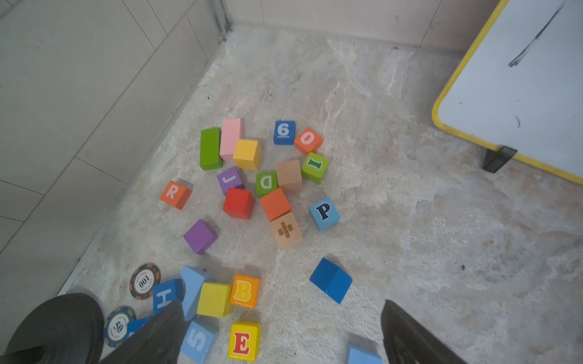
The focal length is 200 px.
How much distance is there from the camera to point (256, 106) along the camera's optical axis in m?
0.338

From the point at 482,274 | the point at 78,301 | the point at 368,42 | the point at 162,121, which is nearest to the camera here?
the point at 482,274

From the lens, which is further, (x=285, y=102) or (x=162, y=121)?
(x=162, y=121)

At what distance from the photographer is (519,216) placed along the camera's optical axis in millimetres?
229

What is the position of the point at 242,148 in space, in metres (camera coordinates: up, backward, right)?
(0.051, -0.274, -0.057)

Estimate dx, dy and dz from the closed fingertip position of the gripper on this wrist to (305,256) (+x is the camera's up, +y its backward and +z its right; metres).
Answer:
(-0.025, -0.149, 0.025)

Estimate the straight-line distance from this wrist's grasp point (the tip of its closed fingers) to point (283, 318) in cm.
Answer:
15.5

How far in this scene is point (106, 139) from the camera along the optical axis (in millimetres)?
316

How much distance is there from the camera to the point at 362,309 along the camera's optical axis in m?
0.218

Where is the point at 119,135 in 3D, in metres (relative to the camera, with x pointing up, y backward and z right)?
(0.082, -0.330, -0.268)

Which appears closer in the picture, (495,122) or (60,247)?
(495,122)

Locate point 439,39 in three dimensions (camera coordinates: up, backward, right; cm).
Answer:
(22.9, -33.2, 25.2)

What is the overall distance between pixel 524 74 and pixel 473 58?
0.046 metres

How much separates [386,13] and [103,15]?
0.417 metres

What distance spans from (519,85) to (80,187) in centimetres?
56.0

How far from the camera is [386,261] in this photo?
231 millimetres

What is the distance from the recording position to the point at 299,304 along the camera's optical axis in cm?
22.8

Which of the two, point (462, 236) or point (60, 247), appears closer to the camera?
point (462, 236)

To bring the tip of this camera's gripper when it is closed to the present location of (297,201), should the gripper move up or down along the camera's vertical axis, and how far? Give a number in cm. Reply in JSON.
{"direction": "up", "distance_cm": 3.5}

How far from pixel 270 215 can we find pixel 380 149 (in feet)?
0.564

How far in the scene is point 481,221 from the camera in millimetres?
232

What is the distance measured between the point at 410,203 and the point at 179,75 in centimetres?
43.5

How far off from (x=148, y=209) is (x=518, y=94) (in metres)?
0.464

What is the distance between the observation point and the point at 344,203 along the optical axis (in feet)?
0.849

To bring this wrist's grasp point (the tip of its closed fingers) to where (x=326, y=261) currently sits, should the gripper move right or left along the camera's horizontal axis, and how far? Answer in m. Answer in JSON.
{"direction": "right", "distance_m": 0.048}

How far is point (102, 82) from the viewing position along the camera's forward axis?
0.959 feet

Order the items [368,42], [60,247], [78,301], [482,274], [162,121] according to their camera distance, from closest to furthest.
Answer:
[482,274]
[78,301]
[60,247]
[368,42]
[162,121]
